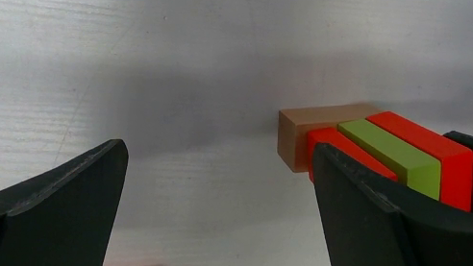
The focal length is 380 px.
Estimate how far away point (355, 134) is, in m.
0.155
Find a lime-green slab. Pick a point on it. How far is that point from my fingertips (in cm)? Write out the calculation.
Where the fingertips would meet: pixel (218, 149), depth ≈ 14.9 cm
Lime-green slab: pixel (416, 168), depth ≈ 12.7 cm
Ahead = object depth − fingertip depth = 12.7 − 14.9 = -2.2 cm
Right of the fingertips ≈ 6.8 cm
Down from the fingertips ≈ 0.4 cm
Total distance = √(ahead² + right² + down²) = √((-2.2)² + 6.8² + 0.4²) = 7.2 cm
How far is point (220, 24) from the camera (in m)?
0.172
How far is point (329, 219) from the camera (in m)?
0.125
